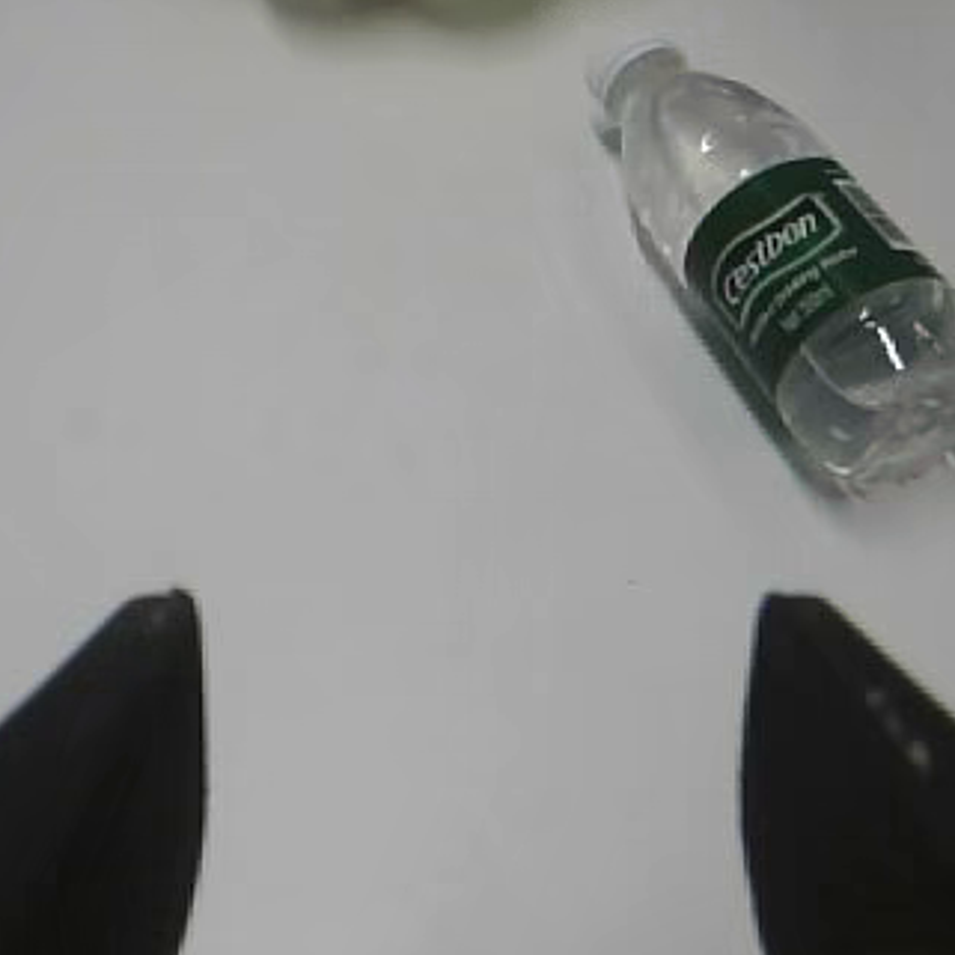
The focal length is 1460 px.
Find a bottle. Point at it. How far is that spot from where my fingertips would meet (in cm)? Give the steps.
Where the fingertips would meet: at (465, 696), depth ≈ 12.0 cm
Bottle: at (870, 358), depth ≈ 39.3 cm
Ahead = object depth - fingertip depth = 39.3 - 12.0 = 27.3 cm
Right of the fingertips ≈ 11.4 cm
Down from the fingertips ≈ -1.9 cm
Distance = √(ahead² + right² + down²) = √(27.3² + 11.4² + (-1.9)²) = 29.6 cm
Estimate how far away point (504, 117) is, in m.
0.531
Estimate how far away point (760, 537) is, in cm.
40.8
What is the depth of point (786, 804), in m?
0.106
